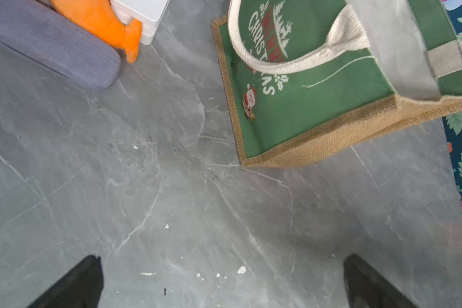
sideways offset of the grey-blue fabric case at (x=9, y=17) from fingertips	9 inches left.
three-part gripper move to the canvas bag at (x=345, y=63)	4 inches right, then 1 inch up, then 6 inches forward.
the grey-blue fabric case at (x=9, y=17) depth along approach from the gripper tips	9 inches.
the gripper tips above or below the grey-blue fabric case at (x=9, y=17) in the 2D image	Below.
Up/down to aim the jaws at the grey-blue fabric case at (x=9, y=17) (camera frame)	Up.
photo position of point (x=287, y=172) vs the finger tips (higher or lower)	Higher.
